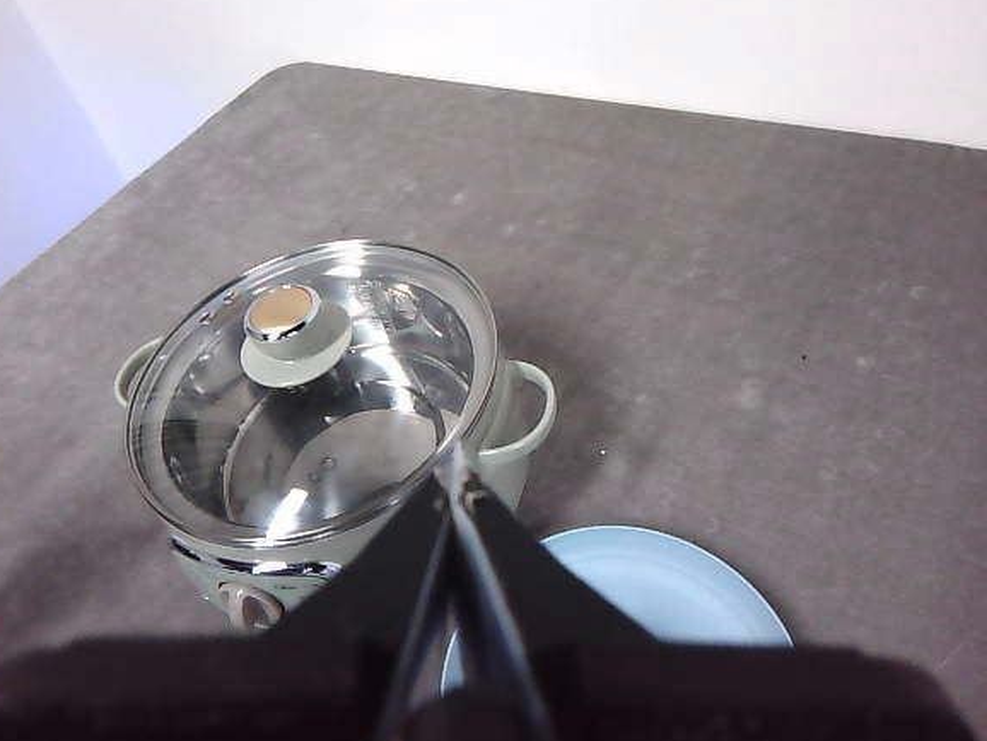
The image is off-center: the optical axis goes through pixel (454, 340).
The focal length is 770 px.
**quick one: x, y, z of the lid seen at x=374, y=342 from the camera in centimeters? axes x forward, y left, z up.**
56.9, 5.9, -0.1

